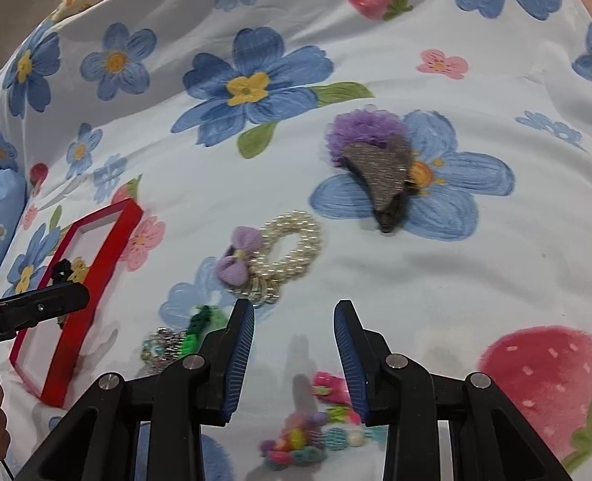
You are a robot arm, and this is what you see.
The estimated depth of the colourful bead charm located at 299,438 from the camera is 0.129 m.
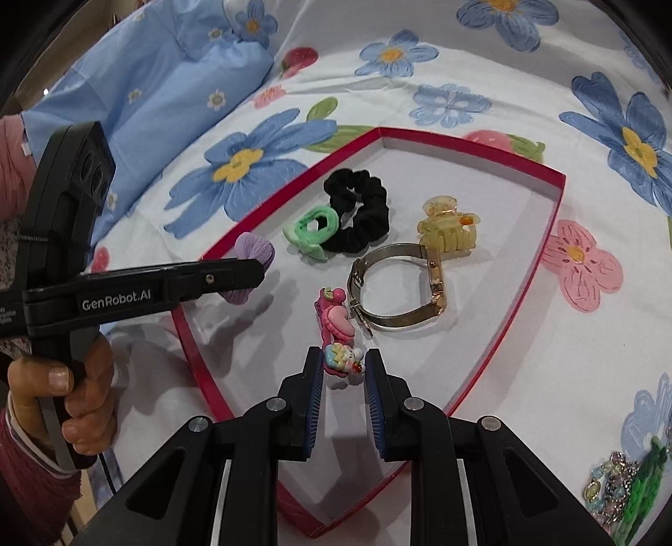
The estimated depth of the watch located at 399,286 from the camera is 0.163 m.
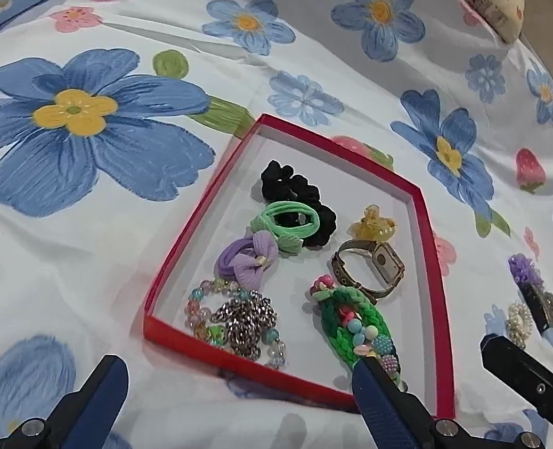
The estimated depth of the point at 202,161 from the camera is 0.291 m.
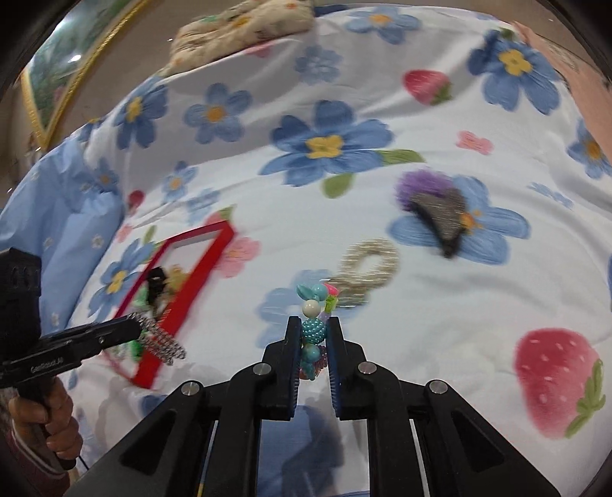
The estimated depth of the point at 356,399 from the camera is 0.068 m.
